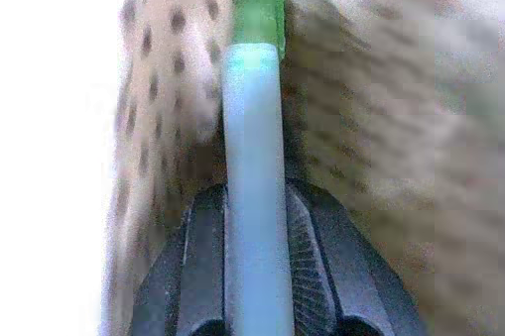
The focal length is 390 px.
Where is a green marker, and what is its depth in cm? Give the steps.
Location: (256, 173)
Opposite edges: (226, 160), (284, 159)
Span in the image = √((284 - 226)² + (160 - 159)²) = 58 px
True span ≈ 1.3 cm
Distance from the camera = focal length × true span / span in the image = 390 × 1.3 / 58 = 8.7 cm
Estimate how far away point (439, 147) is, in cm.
7.9
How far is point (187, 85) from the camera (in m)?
0.09
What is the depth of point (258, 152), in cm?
8.8
